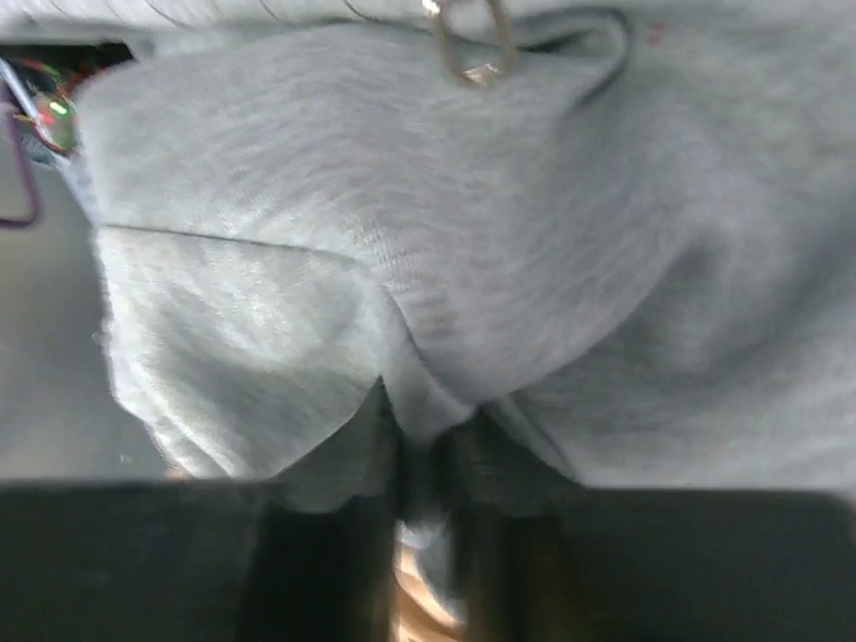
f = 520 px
How far is the soft grey garment at (467, 241) from the end of the gripper fingers? In cm, please. Digits only. 5.1
